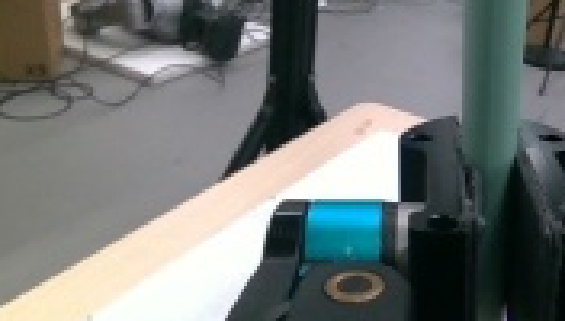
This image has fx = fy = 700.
Prompt: Taking depth into account, what's the distance between pixel x=194, y=210 and pixel x=171, y=24? Give it in feet. Leave out the unit.
Response: 7

Prompt: Taking depth into account, what's the distance between pixel x=210, y=52 and pixel x=17, y=146? Give it in feet. Leave out the unit.
Response: 3

Prompt: Taking depth into account, what's the distance between pixel x=155, y=59 and pixel x=560, y=197? Give it in feet. Leave out the unit.
Response: 8

